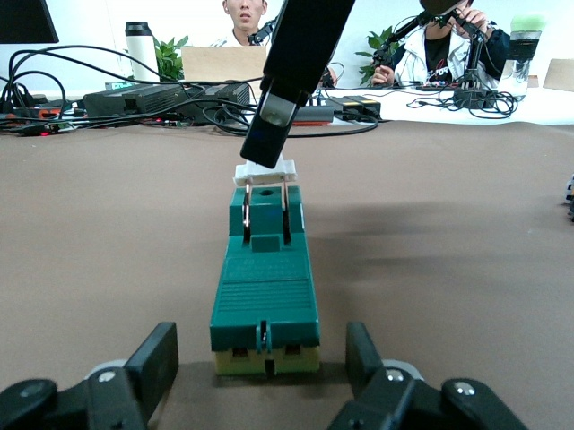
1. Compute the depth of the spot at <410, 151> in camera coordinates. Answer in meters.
0.463 meters
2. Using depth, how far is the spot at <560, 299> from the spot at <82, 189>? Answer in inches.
15.9 inches
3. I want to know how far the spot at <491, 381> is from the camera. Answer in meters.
0.143 meters
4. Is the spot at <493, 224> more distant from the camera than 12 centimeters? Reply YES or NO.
YES
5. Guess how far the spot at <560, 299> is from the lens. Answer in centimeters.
18.9 centimeters
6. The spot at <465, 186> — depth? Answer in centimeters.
34.6 centimeters
